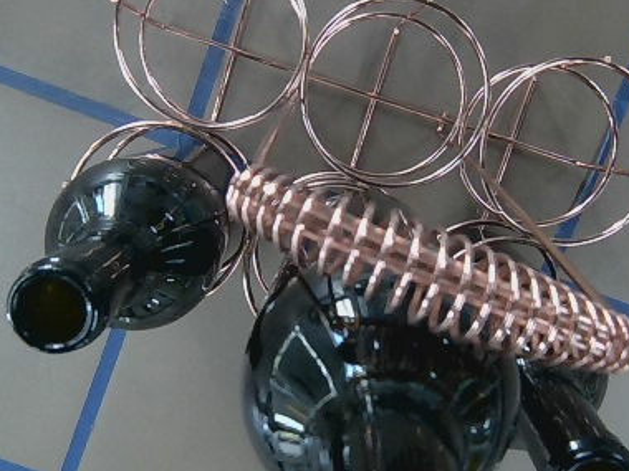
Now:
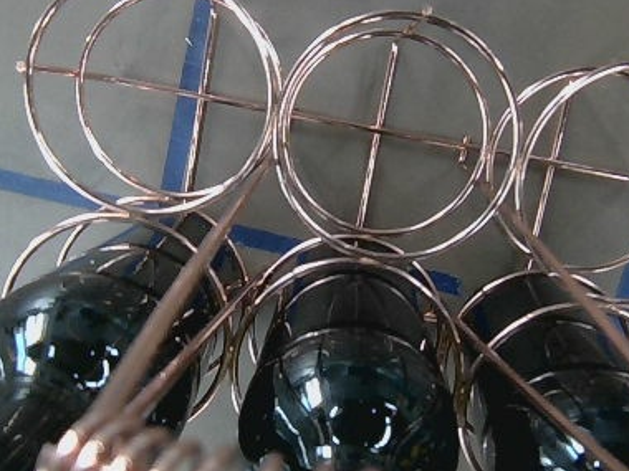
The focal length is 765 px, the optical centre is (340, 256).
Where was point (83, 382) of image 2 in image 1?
[152, 230]
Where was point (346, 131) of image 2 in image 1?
[349, 95]
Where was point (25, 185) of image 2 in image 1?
[70, 101]
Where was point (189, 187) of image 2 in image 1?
[216, 120]
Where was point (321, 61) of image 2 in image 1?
[341, 30]
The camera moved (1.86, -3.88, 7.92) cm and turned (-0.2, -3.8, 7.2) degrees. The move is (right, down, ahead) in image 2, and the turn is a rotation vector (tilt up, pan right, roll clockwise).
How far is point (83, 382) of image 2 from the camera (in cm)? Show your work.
Same point in image 1: (152, 230)
Lens distortion: small
Without the rotation = (152, 230) rotated by (0.2, 3.8, -7.2) degrees = (203, 248)
Shift in y = 248 − 382 = -134 px
Pixels from centre = 248 − 256 = -8 px
Depth = (focal length × move down − pixels from centre × move ahead) ÷ shift = (765 × (-3.88) − (-8) × 7.92) ÷ (-134) = (-2968.2 − (-63.36)) ÷ (-134) = -2904.84 ÷ (-134) = 21.7 cm
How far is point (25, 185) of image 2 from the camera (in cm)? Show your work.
Same point in image 1: (70, 101)
Lens distortion: small
Without the rotation = (70, 101) rotated by (0.2, 3.8, -7.2) degrees = (109, 133)
Shift in x = 109 − 25 = 84 px
Pixels from centre = 109 − 340 = -231 px
Depth = (focal length × move right − pixels from centre × move ahead) ÷ shift = (765 × 1.86 − (-231) × 7.92) ÷ 84 = (1422.9 − (-1829.52)) ÷ 84 = 3252.42 ÷ 84 = 38.7 cm
